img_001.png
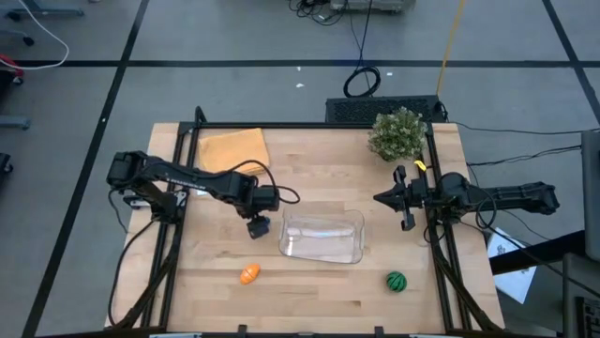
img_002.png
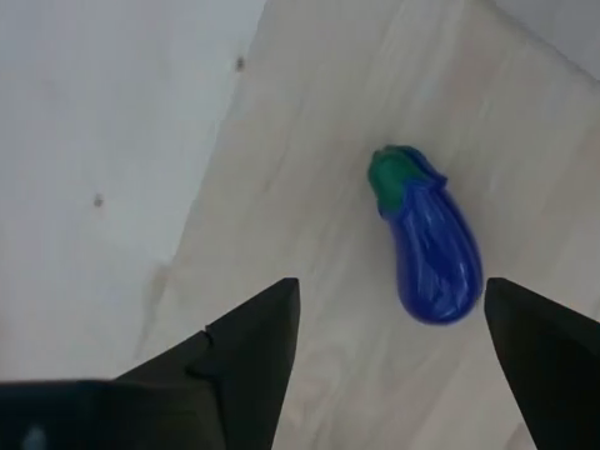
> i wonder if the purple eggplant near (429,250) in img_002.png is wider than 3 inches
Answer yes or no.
No
